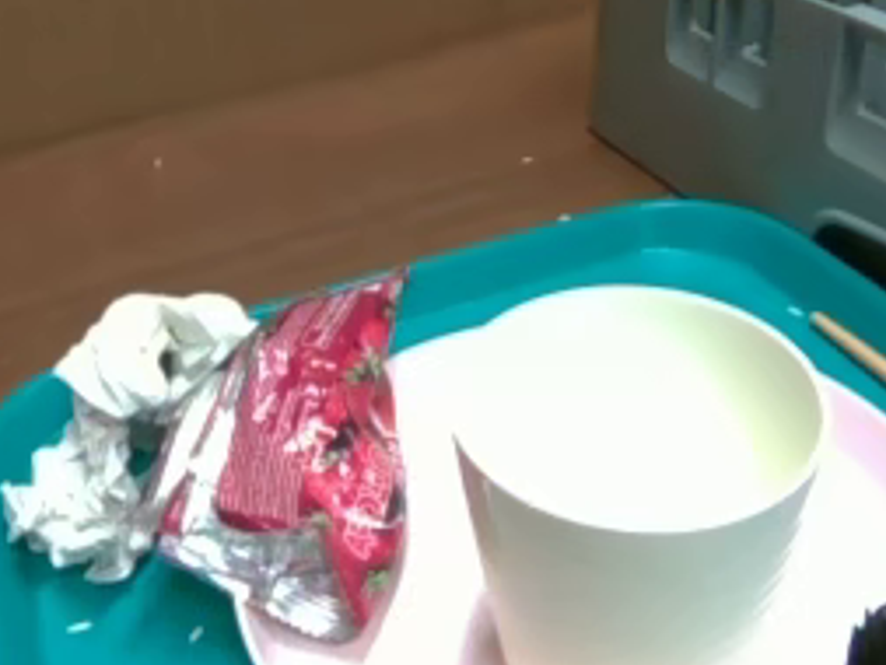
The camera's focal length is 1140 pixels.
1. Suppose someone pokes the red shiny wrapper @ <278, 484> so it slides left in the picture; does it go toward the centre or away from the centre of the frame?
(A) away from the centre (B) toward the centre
(A)
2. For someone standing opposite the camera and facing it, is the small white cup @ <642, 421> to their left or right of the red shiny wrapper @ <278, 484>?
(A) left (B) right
(A)
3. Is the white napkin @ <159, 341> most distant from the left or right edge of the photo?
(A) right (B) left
(A)
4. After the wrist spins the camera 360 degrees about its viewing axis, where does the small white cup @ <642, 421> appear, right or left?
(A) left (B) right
(B)
